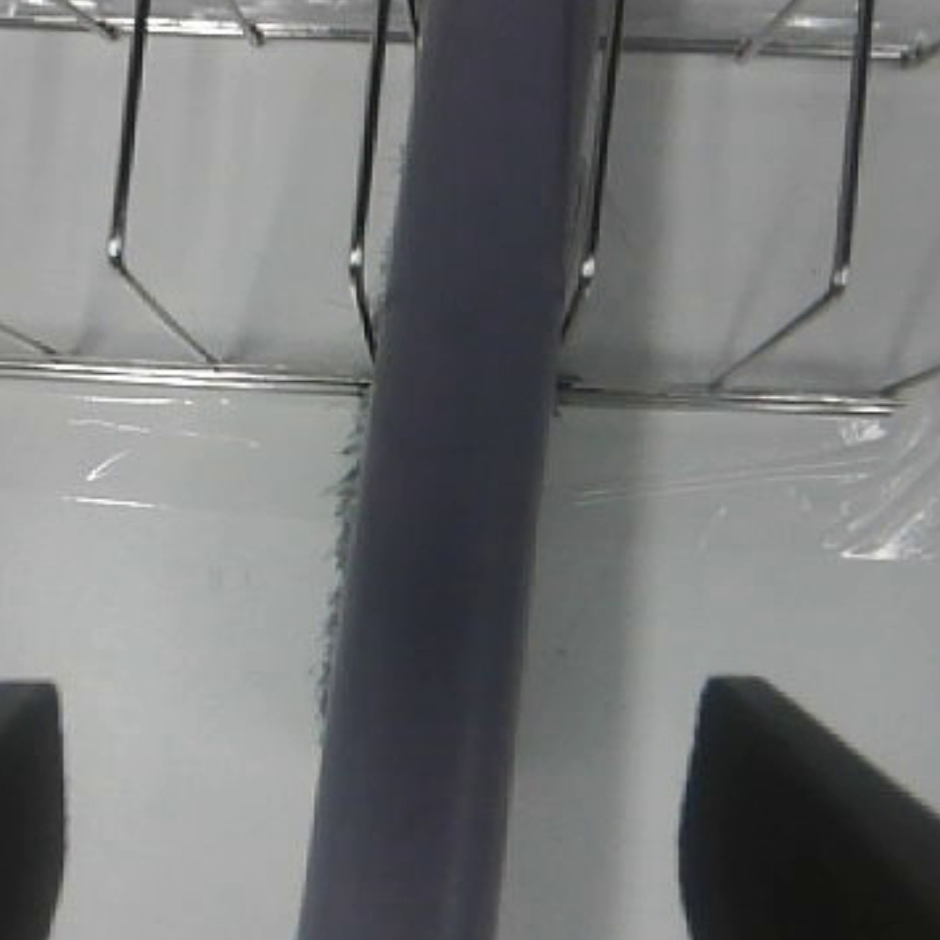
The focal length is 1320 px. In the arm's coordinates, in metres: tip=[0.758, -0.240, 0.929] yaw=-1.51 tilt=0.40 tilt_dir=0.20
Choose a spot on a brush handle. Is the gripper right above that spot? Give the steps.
Brush handle: at (450, 534)
Going straight down, the gripper lands at: (392, 653)
Gap right in the image ≈ 0.009 m
Gap up in the image ≈ 0.018 m
Image right, in the arm's axes = (cos(yaw), sin(yaw)) = (cos(-1.51), sin(-1.51)) = (0.061, -0.998)
Image up, in the arm's axes = (-sin(yaw), cos(yaw)) = (0.998, 0.061)
Move = gap right × image right + gap up × image up = 0.009 × (0.061, -0.998) + 0.018 × (0.998, 0.061) = (0.019, -0.008) m
New position = tip + move = (0.758, -0.240) + (0.019, -0.008) = (0.777, -0.248) m
Length of the move = √(0.019² + (-0.008)²) = 0.021 m
Lined up (within 0.02 m)? 0.021 ≥ 0.02, so no
